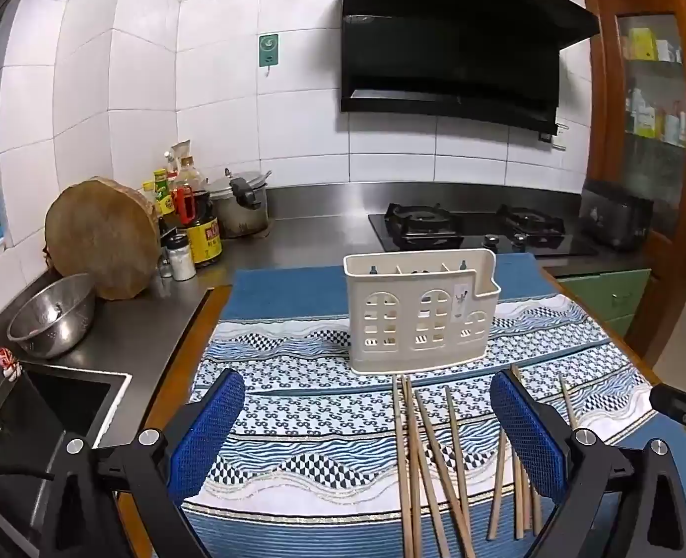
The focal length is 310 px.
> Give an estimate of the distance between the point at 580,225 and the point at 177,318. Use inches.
54.9 in.
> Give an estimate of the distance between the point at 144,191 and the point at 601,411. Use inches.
41.1 in.
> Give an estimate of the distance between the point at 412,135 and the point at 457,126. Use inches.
7.4 in.
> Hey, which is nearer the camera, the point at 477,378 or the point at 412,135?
The point at 477,378.
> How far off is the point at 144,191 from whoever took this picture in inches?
26.4 in.
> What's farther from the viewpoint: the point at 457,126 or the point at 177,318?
The point at 457,126.
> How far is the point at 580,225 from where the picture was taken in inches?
37.9 in.
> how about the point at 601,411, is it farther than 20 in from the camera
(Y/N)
N.
